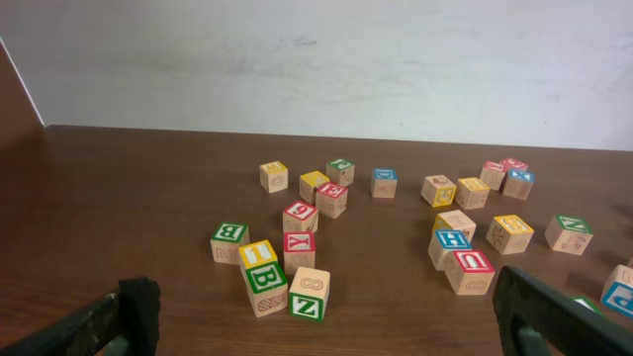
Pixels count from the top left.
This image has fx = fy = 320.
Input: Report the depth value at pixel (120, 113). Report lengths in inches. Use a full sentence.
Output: Pixel (120, 113) lies at roughly 24.4 in from the camera.
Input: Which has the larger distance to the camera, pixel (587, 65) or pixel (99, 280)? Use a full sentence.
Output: Between pixel (587, 65) and pixel (99, 280), the greater distance from the camera belongs to pixel (587, 65).
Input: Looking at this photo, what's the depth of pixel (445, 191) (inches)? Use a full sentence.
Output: The depth of pixel (445, 191) is 16.8 in.
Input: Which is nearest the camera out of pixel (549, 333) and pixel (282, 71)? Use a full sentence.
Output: Pixel (549, 333) and pixel (282, 71) differ in depth, and the closer of them is pixel (549, 333).
